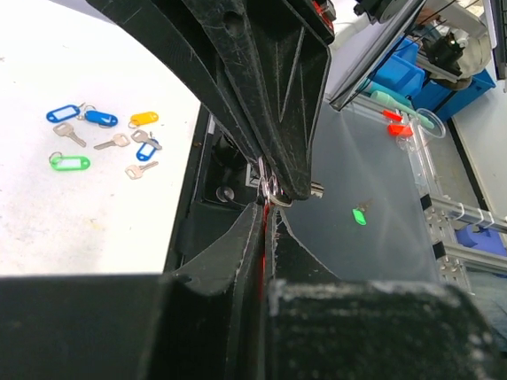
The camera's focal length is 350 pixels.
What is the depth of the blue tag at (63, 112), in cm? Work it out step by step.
True size: about 4.7 cm
Opposite edges: (48, 119), (78, 107)
Size in pixels = sqrt((78 - 48)^2 + (119 - 107)^2) = 32 px
Distance from the camera = focal length * true size / size in pixels = 350 * 4.7 / 32 = 51.4 cm
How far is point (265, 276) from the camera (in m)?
0.079
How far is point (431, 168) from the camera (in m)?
0.888
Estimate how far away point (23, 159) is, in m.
0.473
